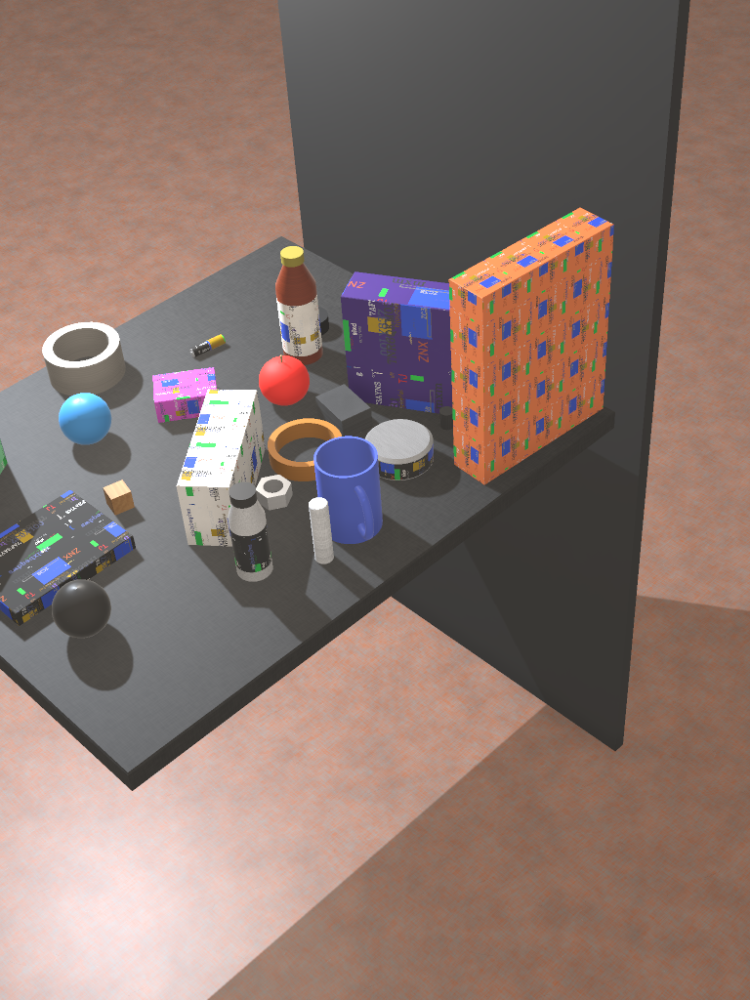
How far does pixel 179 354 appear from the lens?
2009 millimetres

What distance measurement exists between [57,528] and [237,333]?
450 millimetres

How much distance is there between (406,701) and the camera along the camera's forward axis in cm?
248.2

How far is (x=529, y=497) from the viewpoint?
2.187m

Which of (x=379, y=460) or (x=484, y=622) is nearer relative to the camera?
(x=379, y=460)

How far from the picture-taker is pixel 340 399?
1.862 metres

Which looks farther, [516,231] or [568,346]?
[516,231]

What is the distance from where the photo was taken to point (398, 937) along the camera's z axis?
7.056 ft

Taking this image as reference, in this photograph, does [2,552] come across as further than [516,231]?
No

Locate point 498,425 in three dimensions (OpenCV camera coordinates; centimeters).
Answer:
(14.7, -8.9, 172.8)

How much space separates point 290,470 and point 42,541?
1.017 feet

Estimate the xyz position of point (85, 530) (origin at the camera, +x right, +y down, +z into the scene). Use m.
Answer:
(-0.343, 0.036, 1.722)

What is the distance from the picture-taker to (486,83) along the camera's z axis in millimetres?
1799

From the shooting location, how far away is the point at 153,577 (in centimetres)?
168.7

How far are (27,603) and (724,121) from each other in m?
2.863

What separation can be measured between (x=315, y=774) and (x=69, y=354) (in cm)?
82.0

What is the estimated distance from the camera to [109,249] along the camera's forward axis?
3.608 meters
